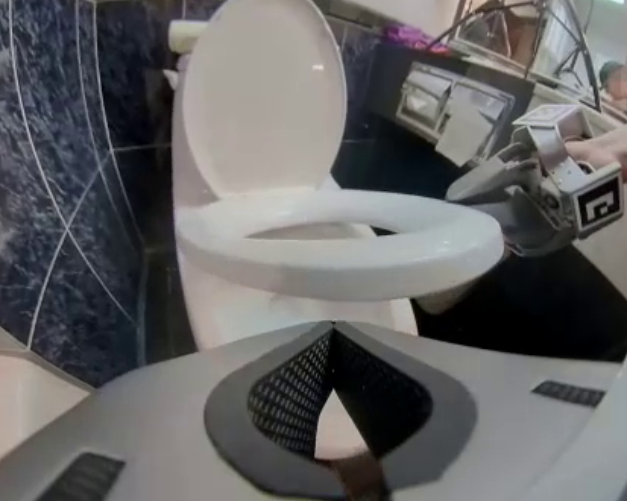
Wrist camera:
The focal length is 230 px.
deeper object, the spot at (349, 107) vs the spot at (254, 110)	the spot at (349, 107)
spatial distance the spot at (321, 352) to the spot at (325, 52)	54 cm
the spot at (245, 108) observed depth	39 cm
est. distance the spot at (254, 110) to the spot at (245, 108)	2 cm
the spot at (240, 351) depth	9 cm
